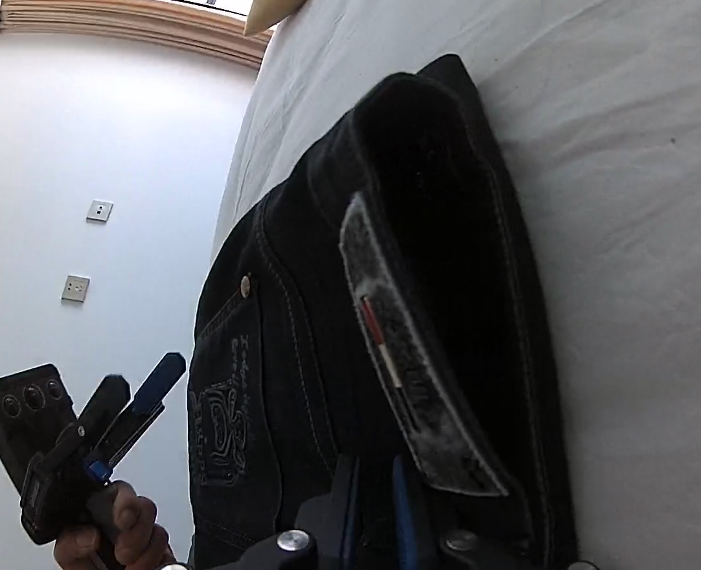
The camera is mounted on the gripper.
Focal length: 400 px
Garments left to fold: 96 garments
> What distance is the jeans at (440, 299) from the camera at (centimeters)?
Around 11.0cm
> I want to know how far the grey label at (415, 365) is from the camera. I need it in centimeters.
Around 9.0cm
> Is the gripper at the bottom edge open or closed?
The gripper is open, with a gap between its jaws.
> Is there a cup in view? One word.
No
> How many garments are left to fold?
96 garments
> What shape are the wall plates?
roughly square
> Camera-to-spot at pixel (652, 122) range (centimeters)?
Around 7.5cm
